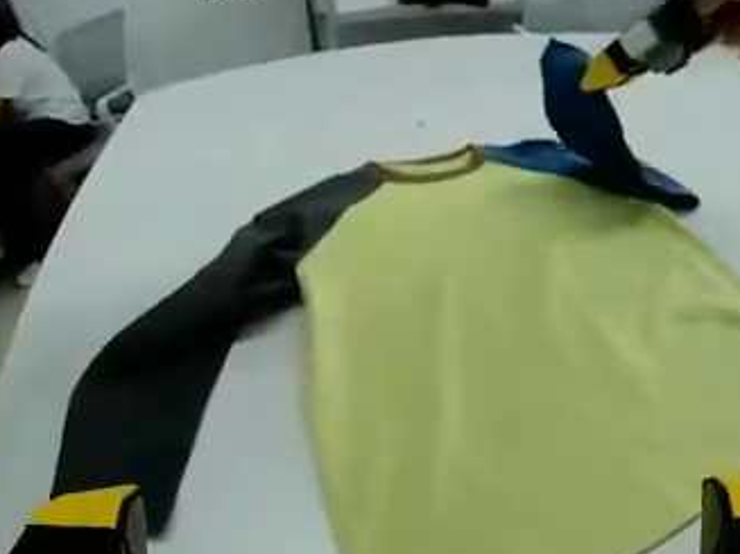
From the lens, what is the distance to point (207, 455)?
26.2 cm

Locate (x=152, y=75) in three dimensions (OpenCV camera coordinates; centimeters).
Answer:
(-121.1, -108.2, 227.2)

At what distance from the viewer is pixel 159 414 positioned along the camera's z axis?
0.282 metres

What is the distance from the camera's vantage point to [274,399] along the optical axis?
0.956 feet

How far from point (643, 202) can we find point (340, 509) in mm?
391

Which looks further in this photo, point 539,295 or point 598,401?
point 539,295

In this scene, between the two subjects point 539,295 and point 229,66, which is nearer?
point 539,295

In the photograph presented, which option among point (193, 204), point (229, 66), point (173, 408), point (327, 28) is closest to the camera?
point (173, 408)

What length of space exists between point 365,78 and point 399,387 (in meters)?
0.699

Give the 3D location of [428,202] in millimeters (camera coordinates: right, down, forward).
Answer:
(55, -70, 445)

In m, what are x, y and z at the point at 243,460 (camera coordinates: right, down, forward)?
(-0.075, 0.105, 0.258)

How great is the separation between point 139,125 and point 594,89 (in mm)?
783

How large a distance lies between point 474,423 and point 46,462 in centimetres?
28.8

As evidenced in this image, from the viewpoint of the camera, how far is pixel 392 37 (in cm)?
215.4

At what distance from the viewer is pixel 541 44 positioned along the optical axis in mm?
1024

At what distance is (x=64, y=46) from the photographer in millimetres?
1656

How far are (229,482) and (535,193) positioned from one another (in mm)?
367

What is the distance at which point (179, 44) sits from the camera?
2243mm

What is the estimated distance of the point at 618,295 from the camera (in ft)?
1.057

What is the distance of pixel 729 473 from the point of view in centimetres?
19.9

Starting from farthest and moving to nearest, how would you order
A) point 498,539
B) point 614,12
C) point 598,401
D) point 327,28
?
point 327,28, point 614,12, point 598,401, point 498,539

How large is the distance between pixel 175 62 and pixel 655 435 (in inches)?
106.72

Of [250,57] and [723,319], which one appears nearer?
[723,319]
